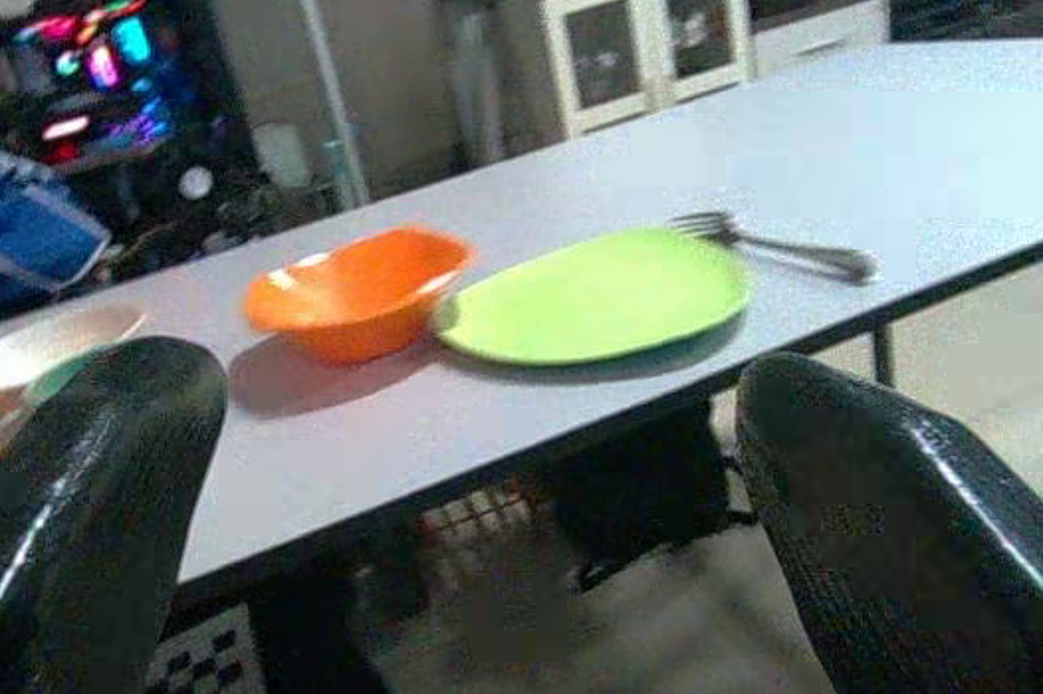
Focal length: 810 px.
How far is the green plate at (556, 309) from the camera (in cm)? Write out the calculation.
Real size: about 21.4 cm
Opposite edges: (441, 338), (740, 263)
Size in the image = sqrt((740 - 441)^2 + (338 - 263)^2) = 308 px
Depth = focal length * real size / size in the image = 810 * 21.4 / 308 = 56.3 cm
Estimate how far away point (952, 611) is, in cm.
6.4
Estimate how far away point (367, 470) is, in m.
0.445
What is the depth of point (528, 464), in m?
0.429
